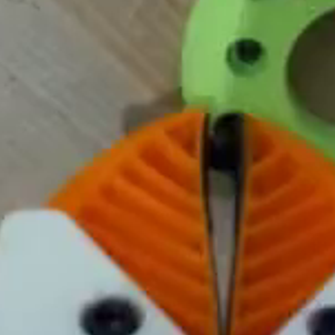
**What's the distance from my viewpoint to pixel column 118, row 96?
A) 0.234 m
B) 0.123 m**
A) 0.234 m

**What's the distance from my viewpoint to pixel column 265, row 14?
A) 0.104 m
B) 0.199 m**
B) 0.199 m

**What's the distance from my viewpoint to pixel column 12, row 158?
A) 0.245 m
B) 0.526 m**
A) 0.245 m

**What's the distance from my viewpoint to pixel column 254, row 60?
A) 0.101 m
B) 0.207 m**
B) 0.207 m

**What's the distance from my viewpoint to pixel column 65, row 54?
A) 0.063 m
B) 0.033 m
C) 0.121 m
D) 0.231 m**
D) 0.231 m

